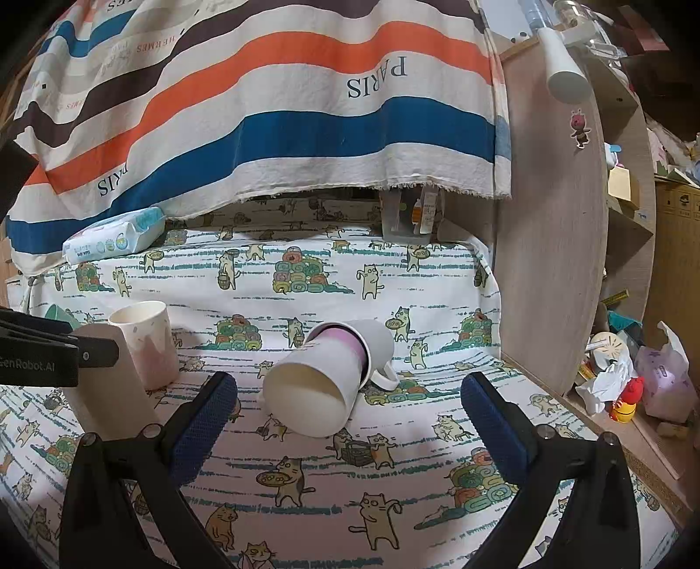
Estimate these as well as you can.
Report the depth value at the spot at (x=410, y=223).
0.355 m

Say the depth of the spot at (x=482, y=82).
0.263 m

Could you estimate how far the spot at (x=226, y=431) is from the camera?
0.212 m

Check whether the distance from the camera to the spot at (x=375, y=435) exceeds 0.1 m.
yes

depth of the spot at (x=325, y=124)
0.309 m

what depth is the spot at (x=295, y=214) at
0.484 m

